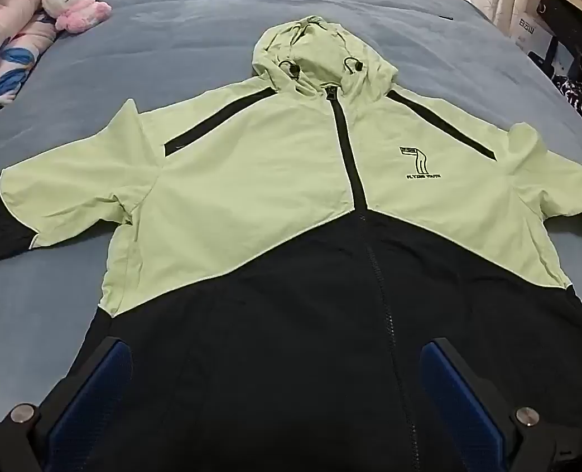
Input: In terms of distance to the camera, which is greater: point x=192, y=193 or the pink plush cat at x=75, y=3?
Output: pink plush cat at x=75, y=3
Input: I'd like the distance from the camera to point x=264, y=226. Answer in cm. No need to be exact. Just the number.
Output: 36
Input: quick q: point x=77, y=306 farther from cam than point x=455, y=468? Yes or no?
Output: yes
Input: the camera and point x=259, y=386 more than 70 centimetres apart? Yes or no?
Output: no
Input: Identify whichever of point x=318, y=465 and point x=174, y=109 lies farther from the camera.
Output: point x=174, y=109
